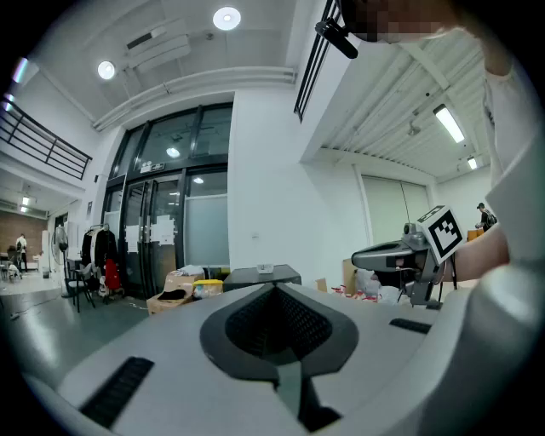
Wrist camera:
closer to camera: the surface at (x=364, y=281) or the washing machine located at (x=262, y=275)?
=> the washing machine located at (x=262, y=275)
